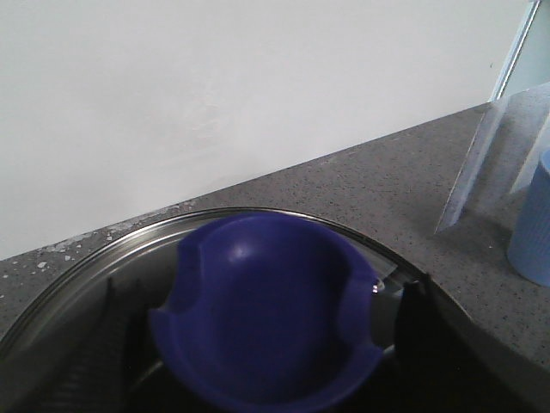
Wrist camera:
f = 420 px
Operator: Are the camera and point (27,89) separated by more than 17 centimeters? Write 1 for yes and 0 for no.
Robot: 1
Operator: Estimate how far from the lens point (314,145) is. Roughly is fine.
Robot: Point (314,145) sits about 51 centimeters away.
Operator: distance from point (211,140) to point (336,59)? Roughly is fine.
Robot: I get 16 centimeters.
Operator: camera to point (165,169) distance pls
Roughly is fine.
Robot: Depth: 40 centimeters.
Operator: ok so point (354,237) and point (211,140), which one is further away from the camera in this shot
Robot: It's point (211,140).
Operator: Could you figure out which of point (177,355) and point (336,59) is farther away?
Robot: Point (336,59) is the more distant one.
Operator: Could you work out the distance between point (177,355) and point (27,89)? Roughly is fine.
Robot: Around 28 centimeters, point to point.
